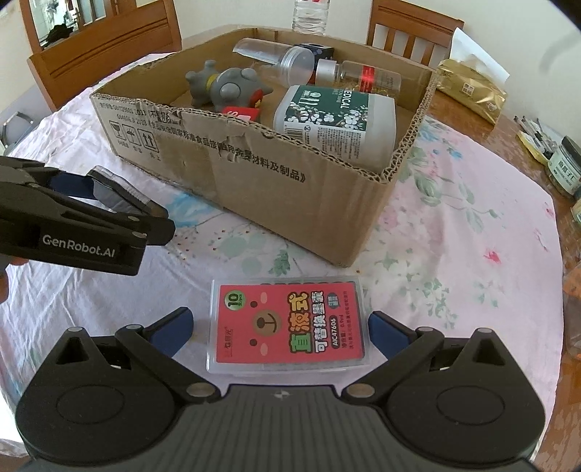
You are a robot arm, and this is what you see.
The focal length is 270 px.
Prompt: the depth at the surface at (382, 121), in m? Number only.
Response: 0.157

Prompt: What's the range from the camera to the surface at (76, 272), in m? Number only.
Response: 0.162

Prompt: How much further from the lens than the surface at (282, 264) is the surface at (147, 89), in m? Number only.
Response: 0.047

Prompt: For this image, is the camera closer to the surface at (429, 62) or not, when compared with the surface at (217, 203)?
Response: no

